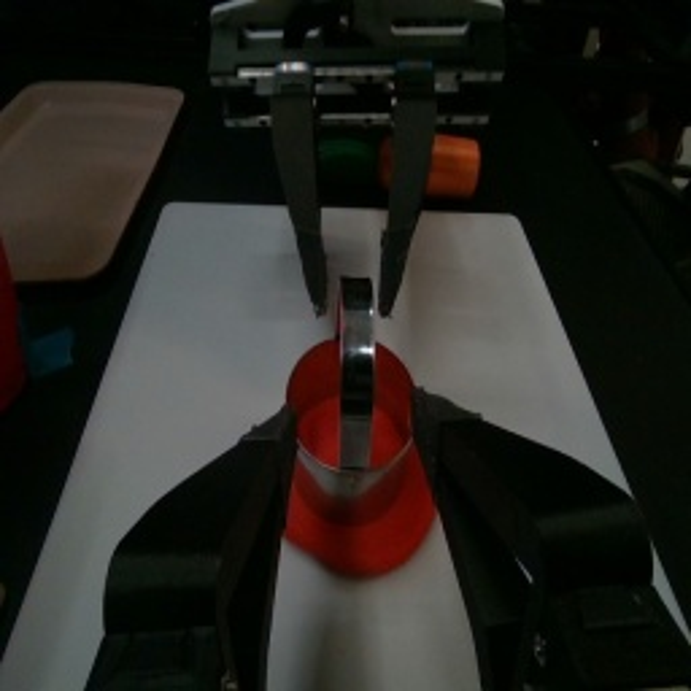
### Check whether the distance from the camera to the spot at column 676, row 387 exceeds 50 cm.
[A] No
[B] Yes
[A]

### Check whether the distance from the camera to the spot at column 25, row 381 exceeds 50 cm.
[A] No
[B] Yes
[A]

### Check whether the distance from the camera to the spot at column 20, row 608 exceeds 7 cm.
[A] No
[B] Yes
[B]

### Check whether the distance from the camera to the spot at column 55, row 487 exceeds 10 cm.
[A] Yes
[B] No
[A]

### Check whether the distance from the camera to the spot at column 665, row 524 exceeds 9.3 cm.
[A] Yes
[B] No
[A]

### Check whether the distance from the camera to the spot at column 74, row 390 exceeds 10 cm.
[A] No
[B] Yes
[B]

